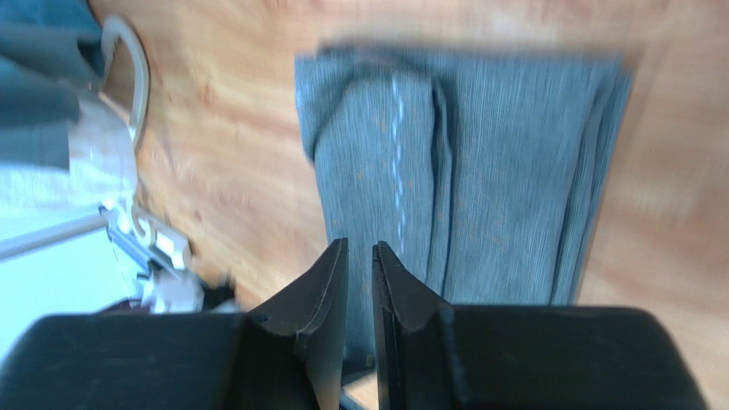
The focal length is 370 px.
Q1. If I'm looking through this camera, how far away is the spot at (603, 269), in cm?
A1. ~17.4 centimeters

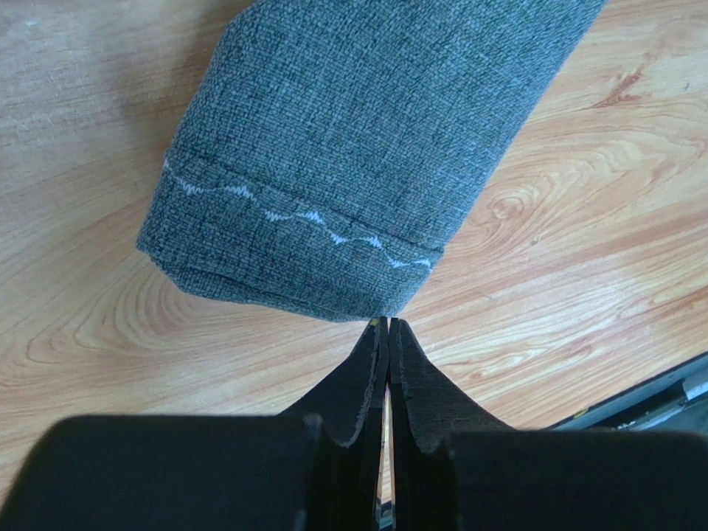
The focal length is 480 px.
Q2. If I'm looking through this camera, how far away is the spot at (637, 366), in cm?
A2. ~29.4 centimeters

